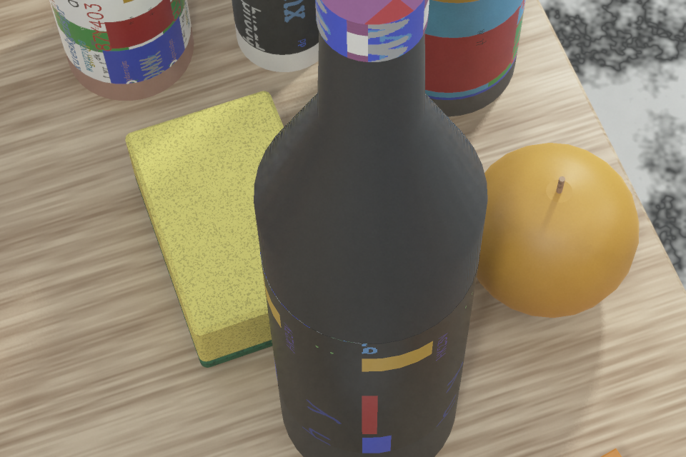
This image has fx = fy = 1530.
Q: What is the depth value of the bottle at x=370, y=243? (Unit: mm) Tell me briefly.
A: Maybe 465 mm.
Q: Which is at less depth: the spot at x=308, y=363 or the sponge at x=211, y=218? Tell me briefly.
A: the spot at x=308, y=363
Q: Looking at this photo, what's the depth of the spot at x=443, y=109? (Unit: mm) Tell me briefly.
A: 722 mm or so.
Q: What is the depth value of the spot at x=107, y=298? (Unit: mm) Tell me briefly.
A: 686 mm from the camera.
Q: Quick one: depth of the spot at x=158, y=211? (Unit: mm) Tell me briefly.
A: I'd estimate 663 mm.
